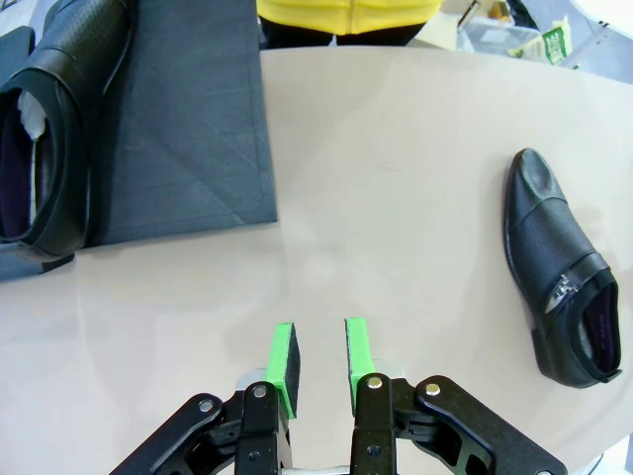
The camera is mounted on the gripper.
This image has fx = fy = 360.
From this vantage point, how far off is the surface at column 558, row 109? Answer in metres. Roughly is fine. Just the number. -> 0.40
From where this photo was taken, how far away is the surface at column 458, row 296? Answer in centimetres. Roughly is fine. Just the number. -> 35
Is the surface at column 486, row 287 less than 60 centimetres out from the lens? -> Yes.
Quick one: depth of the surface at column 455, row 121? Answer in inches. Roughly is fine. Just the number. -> 15
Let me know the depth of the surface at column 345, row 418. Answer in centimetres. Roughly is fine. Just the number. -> 33
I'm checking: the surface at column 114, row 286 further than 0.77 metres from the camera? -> No.
